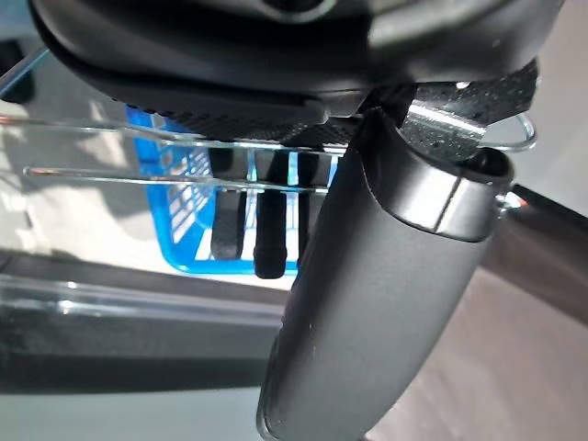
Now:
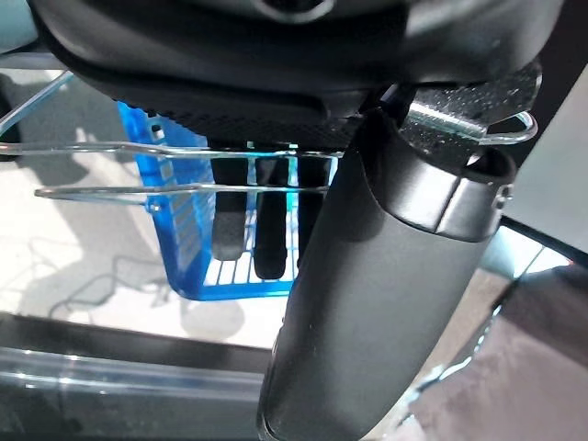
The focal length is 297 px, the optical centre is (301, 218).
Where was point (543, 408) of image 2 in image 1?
[492, 323]
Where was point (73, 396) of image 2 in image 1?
[90, 319]
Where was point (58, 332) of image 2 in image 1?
[66, 267]
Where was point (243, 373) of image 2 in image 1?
[239, 302]
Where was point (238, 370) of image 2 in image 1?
[234, 300]
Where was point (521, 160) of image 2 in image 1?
hidden
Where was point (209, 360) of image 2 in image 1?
[208, 292]
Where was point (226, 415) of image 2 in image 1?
[226, 336]
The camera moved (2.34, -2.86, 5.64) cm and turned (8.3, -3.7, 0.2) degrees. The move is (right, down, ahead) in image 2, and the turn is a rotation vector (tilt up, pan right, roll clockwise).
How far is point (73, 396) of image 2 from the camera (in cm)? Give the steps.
Match in image 1: (90, 319)
Lens distortion: small
With the camera's turn undone = (90, 319) rotated by (-8.3, 3.7, -0.2) degrees = (106, 365)
Parallax in x = 106 − 73 = 33 px
Pixels from centre = 106 − 301 = -195 px
Depth = (focal length × move right − pixels from centre × move ahead) / parallax = (297 × 2.34 − (-195) × 5.64) / 33 = (694.98 − (-1099.8)) / 33 = 1794.78 / 33 = 54.4 cm
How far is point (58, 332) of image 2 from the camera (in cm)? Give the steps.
Match in image 1: (66, 267)
Lens distortion: small
With the camera's turn undone = (66, 267) rotated by (-8.3, 3.7, -0.2) degrees = (89, 310)
Parallax in x = 89 − 58 = 31 px
Pixels from centre = 89 − 301 = -212 px
Depth = (focal length × move right − pixels from centre × move ahead) / parallax = (297 × 2.34 − (-212) × 5.64) / 31 = (694.98 − (-1195.68)) / 31 = 1890.66 / 31 = 61.0 cm
